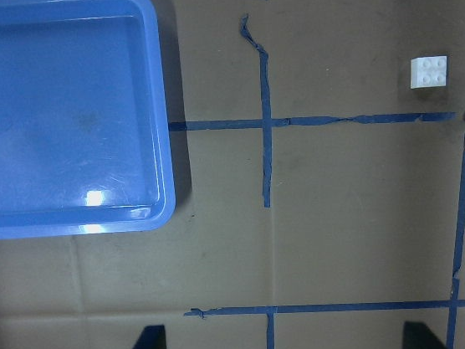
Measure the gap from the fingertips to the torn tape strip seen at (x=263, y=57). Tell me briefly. 34.9cm.
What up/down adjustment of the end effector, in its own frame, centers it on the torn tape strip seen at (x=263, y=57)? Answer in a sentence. It's 17.7cm up in the gripper's frame.
